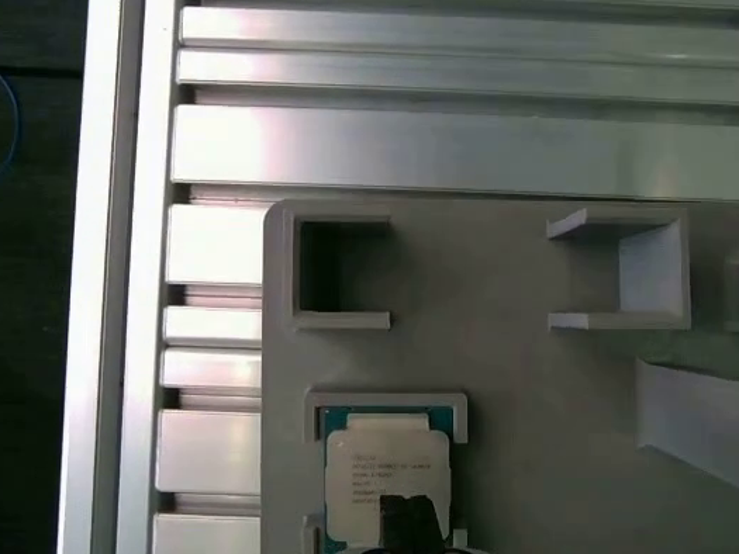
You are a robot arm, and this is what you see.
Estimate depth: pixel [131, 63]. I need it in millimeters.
About 223 mm

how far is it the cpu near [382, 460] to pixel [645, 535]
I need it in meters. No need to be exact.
About 0.11 m

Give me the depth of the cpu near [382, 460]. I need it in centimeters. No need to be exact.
About 19 cm

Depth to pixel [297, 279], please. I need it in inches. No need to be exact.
About 7 in

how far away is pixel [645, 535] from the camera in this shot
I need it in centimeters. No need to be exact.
About 20 cm

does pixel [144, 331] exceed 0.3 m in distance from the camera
No

